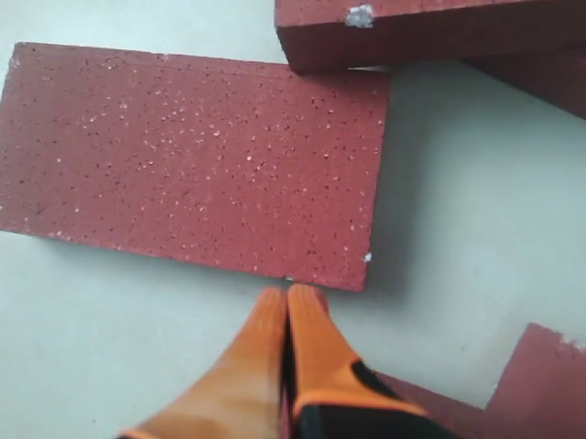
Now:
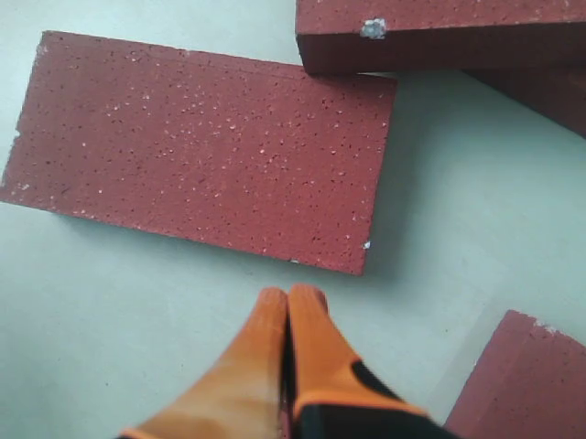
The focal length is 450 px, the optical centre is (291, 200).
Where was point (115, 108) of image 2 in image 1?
[91, 120]
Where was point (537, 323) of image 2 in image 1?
[564, 339]
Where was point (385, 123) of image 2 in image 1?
[380, 121]
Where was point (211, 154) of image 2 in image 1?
[193, 164]
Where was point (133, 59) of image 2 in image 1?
[108, 67]
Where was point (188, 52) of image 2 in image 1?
[166, 56]
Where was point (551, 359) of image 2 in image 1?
[582, 378]
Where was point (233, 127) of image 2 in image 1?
[216, 134]
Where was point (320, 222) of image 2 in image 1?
[314, 233]
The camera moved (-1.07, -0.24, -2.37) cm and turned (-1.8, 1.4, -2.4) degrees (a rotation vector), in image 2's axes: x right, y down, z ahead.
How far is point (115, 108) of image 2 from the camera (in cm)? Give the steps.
In image 1: (91, 120)
Lens distortion: small
Corrected for the turn = (91, 120) rotated by (1.8, -1.4, 2.4) degrees = (80, 96)
Parallax in x = 80 - 115 = -35 px
Pixels from centre = 80 - 291 = -211 px
Depth = (focal length * move right - pixels from centre * move ahead) / parallax = (450 * (-1.07) - (-211) * (-2.37)) / (-35) = (-481.5 - 500.07) / (-35) = -981.57 / (-35) = 28.0 cm
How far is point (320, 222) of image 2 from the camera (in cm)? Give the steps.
In image 1: (314, 233)
Lens distortion: small
Corrected for the turn = (314, 233) rotated by (1.8, -1.4, 2.4) degrees = (302, 219)
Parallax in x = 302 - 320 = -18 px
Pixels from centre = 302 - 291 = 11 px
Depth = (focal length * move right - pixels from centre * move ahead) / parallax = (450 * (-1.07) - 11 * (-2.37)) / (-18) = (-481.5 - (-26.07)) / (-18) = -455.43 / (-18) = 25.3 cm
